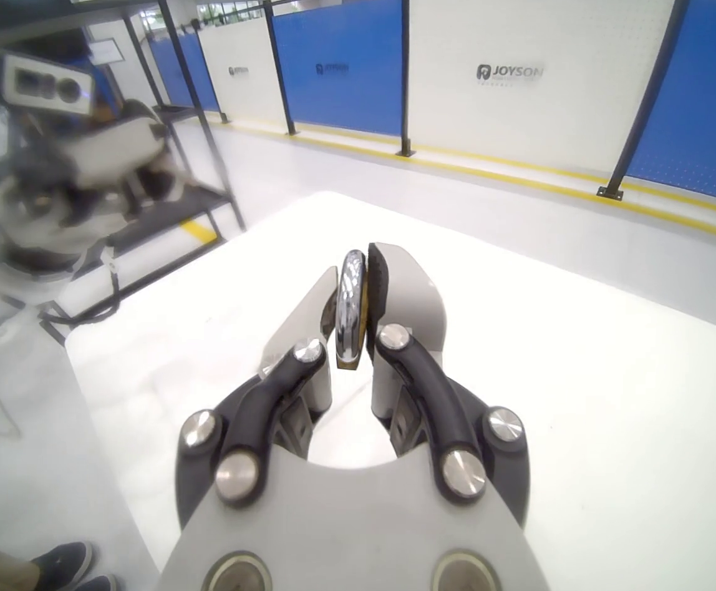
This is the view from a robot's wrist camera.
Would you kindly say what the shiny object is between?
The gripper's two fingers

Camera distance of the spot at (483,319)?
0.41 m

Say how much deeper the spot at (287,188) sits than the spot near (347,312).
2.21 m

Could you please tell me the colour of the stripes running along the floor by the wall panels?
Yellow

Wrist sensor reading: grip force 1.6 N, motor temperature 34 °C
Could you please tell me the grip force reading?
1.6 N

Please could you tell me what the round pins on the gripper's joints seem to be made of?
They seem to be made of shiny metal.

